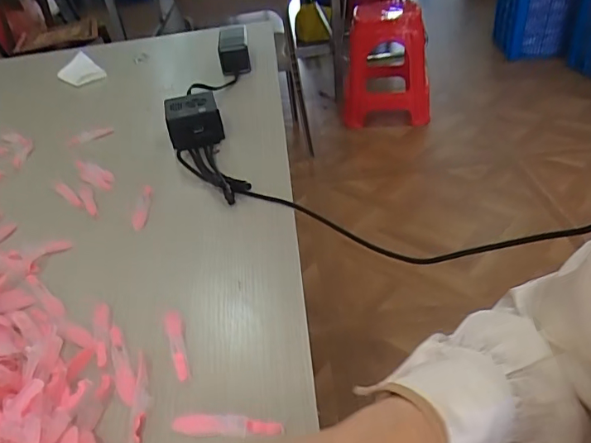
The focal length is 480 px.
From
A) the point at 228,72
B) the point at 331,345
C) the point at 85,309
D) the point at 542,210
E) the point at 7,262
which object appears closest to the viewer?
the point at 85,309

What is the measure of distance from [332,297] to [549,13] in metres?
1.951

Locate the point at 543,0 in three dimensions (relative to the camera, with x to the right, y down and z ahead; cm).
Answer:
(122.1, -109.0, 240.7)

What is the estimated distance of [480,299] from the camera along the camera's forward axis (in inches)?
52.77

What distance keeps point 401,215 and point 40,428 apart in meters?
1.475

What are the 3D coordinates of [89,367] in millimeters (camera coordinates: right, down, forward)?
(-165, 117, 376)

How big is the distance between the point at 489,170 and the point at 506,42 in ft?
3.349

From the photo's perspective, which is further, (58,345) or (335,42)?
(335,42)

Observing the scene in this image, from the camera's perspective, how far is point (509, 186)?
169.6 centimetres

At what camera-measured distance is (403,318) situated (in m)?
1.289

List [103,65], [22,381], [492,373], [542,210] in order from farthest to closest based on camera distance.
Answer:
1. [542,210]
2. [103,65]
3. [22,381]
4. [492,373]

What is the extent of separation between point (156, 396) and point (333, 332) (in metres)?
0.971

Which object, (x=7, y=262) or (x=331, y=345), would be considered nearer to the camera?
(x=7, y=262)

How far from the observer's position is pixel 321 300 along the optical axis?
145.0 cm

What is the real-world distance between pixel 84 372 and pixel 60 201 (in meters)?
0.290

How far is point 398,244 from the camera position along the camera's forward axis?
1.581m

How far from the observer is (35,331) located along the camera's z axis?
0.409 meters

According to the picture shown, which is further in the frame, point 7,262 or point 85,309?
point 7,262

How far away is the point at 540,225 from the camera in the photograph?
63.80 inches

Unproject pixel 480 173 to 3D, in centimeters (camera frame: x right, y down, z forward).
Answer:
(68.6, -17.9, 178.8)

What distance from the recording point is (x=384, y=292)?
1449mm

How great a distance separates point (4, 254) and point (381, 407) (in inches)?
16.94

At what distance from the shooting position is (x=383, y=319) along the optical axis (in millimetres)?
1294
